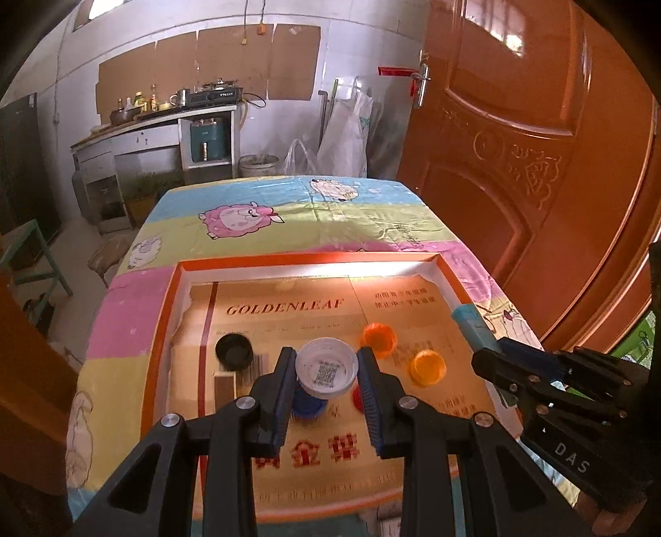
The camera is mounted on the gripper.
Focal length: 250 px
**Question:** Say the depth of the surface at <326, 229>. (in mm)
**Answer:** Around 355 millimeters.

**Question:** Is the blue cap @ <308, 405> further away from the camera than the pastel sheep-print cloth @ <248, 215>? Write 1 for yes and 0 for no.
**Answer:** 0

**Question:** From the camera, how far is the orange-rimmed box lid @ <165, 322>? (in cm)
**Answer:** Around 18.8 centimeters.

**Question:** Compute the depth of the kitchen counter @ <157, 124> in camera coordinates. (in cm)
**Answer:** It's roughly 97.8 centimeters from the lens.

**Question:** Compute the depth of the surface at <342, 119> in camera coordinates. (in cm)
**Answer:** The surface at <342, 119> sits about 115.8 centimeters away.

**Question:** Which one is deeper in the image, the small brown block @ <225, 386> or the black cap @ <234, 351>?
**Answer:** That's the black cap.

